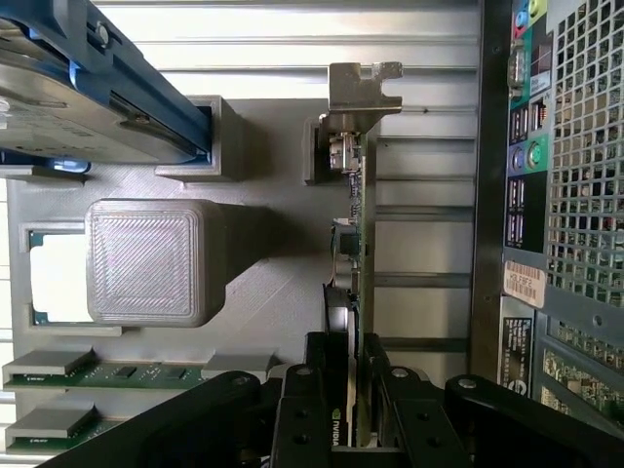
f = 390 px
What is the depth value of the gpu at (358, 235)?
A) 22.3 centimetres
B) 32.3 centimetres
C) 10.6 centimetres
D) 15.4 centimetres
D)
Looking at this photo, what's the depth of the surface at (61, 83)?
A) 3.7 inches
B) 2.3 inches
A)
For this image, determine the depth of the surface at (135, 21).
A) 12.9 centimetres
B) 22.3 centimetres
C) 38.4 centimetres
B)
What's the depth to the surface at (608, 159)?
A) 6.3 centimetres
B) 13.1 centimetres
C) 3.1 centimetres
B)
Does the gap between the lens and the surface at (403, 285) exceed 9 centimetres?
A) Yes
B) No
A)
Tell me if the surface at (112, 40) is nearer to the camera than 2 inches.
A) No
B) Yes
A)
